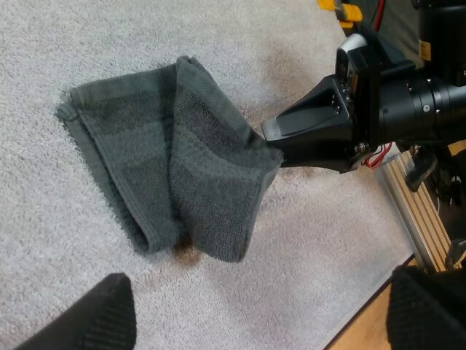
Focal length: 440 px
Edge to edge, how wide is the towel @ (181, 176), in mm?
About 170mm.
